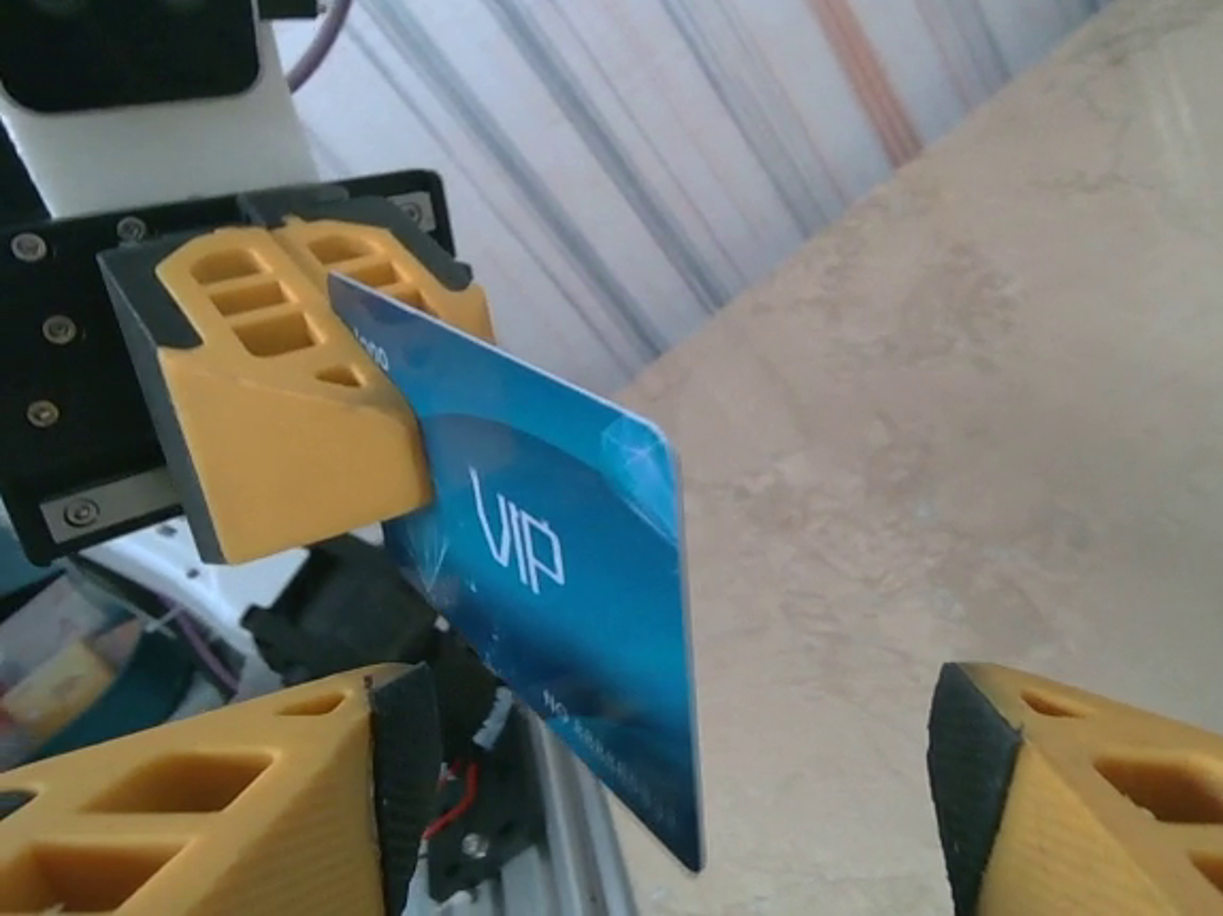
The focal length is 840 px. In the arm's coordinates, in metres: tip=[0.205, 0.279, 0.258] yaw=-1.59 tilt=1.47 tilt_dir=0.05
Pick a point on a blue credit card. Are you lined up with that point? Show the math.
Blue credit card: at (546, 542)
Where the gripper would land if lowered vertically: (683, 702)
Offset right in the picture ~ -0.005 m
Offset up in the picture ~ 0.010 m
Picture right, in the arm's axes = (cos(yaw), sin(yaw)) = (cos(-1.59), sin(-1.59)) = (-0.019, -1.000)
Picture up, in the arm's axes = (-sin(yaw), cos(yaw)) = (1.000, -0.019)
Move = offset right * picture right + offset up * picture up = -0.005 * (-0.019, -1.000) + 0.010 * (1.000, -0.019) = (0.010, 0.005) m
New position = tip + move = (0.205, 0.279) + (0.010, 0.005) = (0.215, 0.284) m
Distance to move = sqrt(0.010**2 + 0.005**2) = 0.011 m
Lined up (within 0.02 m)? 0.011 < 0.02, so yes
